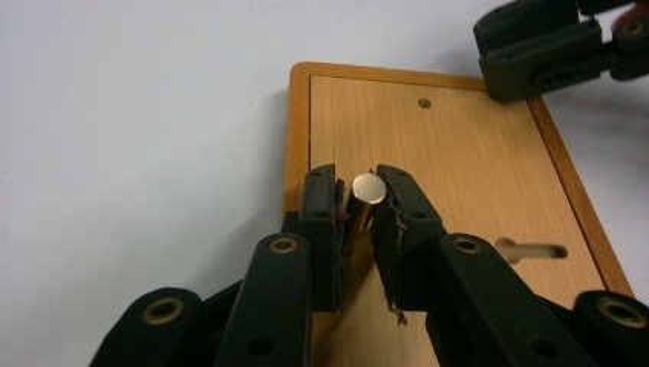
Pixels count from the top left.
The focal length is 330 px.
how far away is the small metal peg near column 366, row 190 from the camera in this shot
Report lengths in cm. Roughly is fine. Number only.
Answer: 8
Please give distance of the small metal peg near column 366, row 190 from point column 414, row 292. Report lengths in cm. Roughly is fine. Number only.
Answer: 3
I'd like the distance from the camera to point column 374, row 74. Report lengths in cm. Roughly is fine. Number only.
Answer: 15
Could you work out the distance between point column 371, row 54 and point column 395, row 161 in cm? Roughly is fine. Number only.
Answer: 9
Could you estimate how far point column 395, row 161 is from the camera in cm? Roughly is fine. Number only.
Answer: 12
